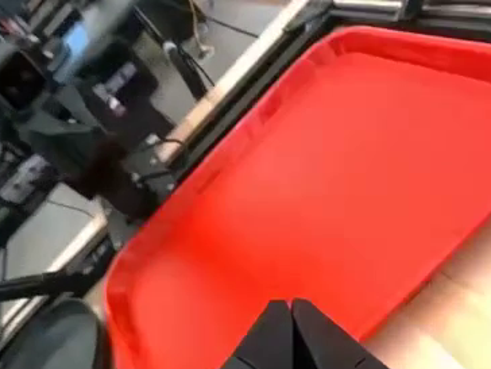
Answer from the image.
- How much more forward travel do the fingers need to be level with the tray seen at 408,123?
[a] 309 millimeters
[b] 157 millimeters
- a
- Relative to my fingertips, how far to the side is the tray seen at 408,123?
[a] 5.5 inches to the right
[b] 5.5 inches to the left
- a
